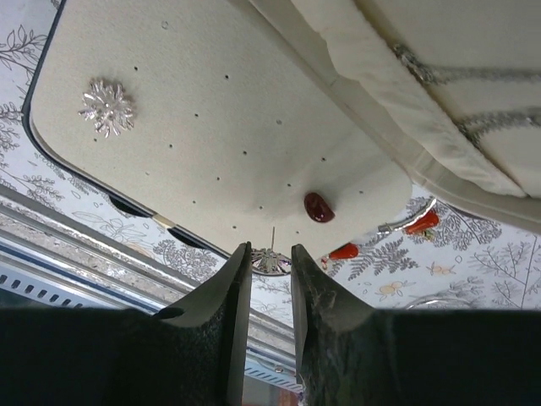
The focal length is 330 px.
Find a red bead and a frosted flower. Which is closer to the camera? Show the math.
Red bead: at (318, 211), depth ≈ 15.6 cm
Frosted flower: at (107, 107), depth ≈ 12.9 cm
Comparison: 12.9 < 15.6
Closer: frosted flower
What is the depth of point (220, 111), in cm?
12.8
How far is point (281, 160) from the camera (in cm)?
14.3
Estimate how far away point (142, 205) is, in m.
0.170
